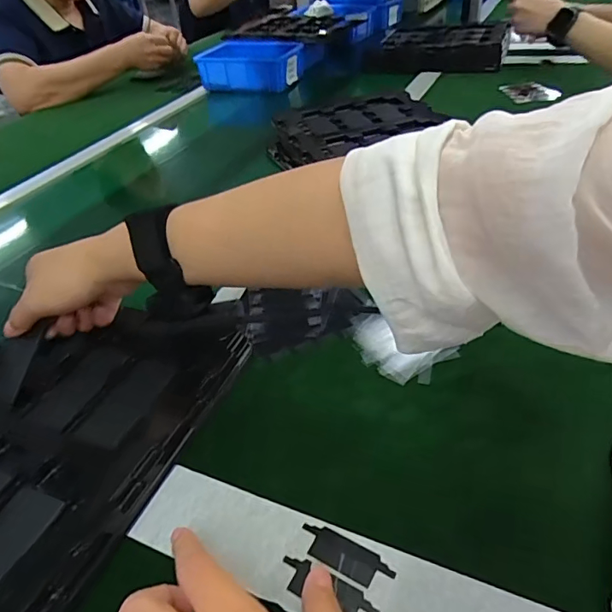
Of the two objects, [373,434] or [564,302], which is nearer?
[564,302]

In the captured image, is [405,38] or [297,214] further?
[405,38]

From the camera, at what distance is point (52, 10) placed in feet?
3.876

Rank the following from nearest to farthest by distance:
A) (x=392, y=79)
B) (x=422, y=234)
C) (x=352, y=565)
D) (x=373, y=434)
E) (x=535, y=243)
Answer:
1. (x=535, y=243)
2. (x=422, y=234)
3. (x=352, y=565)
4. (x=373, y=434)
5. (x=392, y=79)

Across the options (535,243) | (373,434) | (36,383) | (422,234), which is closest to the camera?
(535,243)

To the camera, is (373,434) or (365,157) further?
(373,434)

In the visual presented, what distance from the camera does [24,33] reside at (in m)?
1.121

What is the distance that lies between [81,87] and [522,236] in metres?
1.122

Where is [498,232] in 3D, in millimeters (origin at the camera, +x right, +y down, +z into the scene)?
(85, -32, 217)

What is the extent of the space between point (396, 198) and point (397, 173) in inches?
0.50

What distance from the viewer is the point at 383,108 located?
0.731m

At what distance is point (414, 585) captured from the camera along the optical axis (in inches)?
10.07

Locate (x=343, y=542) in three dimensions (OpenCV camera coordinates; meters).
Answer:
(0.021, 0.133, 0.276)

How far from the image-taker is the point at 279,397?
36.3 cm

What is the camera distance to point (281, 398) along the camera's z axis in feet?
1.185

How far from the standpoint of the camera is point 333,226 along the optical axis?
0.268 metres

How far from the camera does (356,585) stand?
25.8cm

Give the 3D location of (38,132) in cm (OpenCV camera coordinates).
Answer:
(-56.3, -36.5, 103.5)

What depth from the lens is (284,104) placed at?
1002mm

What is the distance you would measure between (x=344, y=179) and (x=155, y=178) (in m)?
1.216

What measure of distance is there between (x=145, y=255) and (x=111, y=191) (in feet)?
3.662

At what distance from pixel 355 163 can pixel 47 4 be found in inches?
50.85

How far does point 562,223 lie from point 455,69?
2.995 feet
